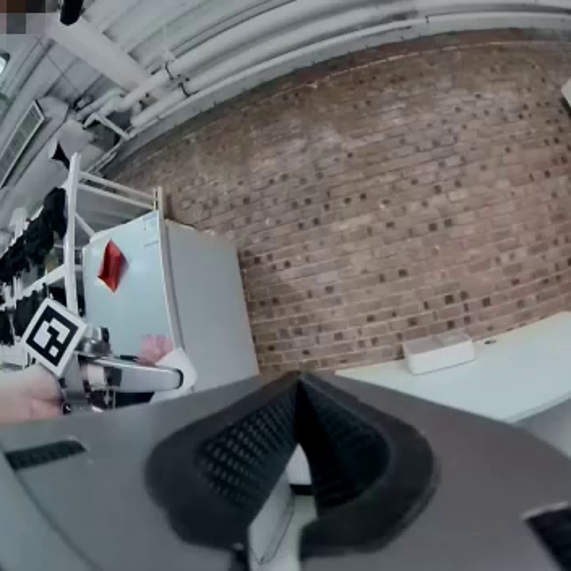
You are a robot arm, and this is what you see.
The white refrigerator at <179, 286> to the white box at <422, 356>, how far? 93.4 cm
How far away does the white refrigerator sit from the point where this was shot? 78.9 cm
